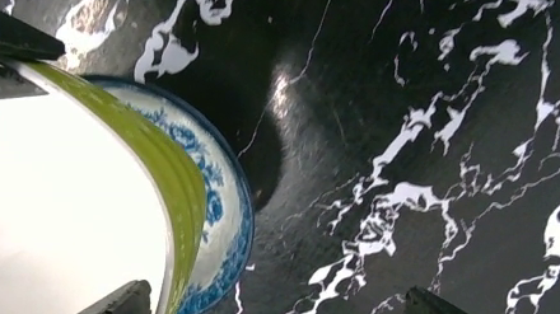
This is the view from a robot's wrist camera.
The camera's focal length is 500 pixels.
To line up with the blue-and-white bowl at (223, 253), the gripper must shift left.
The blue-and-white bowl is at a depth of 9.2 in.
